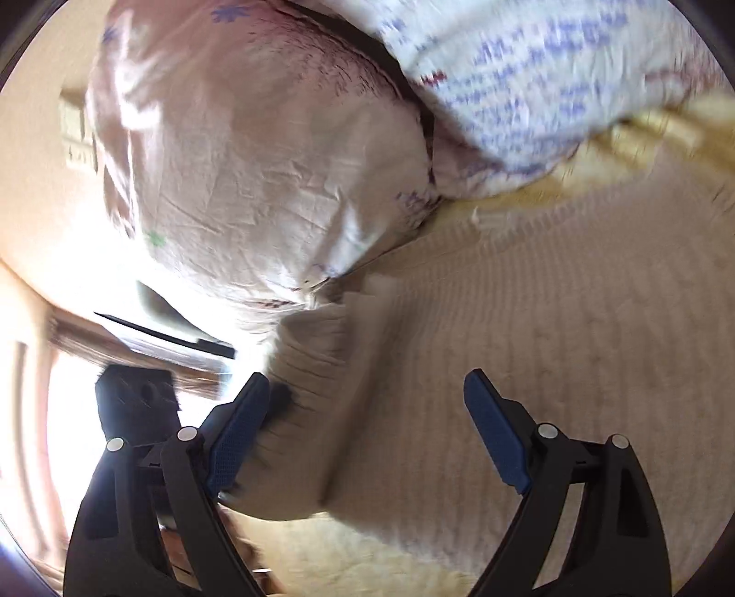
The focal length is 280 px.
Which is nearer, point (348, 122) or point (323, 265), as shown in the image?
point (348, 122)

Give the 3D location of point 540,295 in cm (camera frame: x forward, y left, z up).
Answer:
(11.9, -8.4, 0.2)

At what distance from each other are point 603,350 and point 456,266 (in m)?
0.105

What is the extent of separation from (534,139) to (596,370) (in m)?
0.131

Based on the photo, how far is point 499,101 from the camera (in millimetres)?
114

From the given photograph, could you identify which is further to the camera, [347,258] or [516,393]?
[347,258]

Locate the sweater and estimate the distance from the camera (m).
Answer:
[551,367], 0.102 m

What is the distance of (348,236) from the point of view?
0.661 feet

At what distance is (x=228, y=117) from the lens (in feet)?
0.392

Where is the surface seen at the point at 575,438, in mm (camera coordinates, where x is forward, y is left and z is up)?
(81, -84, -57)

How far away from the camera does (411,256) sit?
0.207 meters

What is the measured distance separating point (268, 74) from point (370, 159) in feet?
0.271

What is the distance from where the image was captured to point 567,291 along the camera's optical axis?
0.107 m

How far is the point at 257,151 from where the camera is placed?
142 millimetres

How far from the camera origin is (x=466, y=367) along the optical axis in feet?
0.448

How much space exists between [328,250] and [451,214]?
9.7 cm

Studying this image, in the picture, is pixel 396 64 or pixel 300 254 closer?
pixel 396 64

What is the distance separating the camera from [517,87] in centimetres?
9.9
